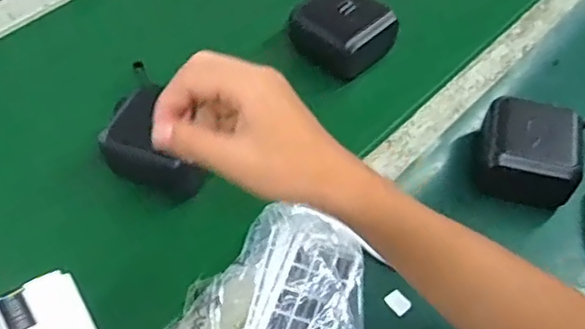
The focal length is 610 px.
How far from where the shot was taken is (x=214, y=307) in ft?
1.55

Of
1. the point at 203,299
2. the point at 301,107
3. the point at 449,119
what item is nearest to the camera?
the point at 301,107

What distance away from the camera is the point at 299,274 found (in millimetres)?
498

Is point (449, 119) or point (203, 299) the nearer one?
point (203, 299)

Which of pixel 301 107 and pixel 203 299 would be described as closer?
pixel 301 107

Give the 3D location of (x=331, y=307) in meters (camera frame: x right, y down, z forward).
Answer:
(0.031, 0.116, 0.475)

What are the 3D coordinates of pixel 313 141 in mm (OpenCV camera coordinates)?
(14, -13, 380)

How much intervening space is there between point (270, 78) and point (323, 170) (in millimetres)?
70

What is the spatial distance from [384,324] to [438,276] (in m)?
0.12

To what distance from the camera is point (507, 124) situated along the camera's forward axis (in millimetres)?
556

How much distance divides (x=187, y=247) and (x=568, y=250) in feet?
1.24

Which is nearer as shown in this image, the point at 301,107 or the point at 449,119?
the point at 301,107

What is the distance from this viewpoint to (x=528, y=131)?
549 millimetres

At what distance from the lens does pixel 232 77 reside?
38.6 cm

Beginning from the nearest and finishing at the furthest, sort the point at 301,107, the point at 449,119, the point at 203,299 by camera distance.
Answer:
1. the point at 301,107
2. the point at 203,299
3. the point at 449,119

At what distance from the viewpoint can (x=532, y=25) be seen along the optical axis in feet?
2.42

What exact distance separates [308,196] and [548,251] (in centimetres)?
29.7

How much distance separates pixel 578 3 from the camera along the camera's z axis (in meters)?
0.76

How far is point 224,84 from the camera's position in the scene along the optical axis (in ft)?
1.25

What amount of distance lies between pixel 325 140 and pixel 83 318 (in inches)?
7.03

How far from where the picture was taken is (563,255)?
549mm

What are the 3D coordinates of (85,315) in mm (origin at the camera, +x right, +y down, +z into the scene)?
(-102, 75, 299)

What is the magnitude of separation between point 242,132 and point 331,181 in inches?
2.43
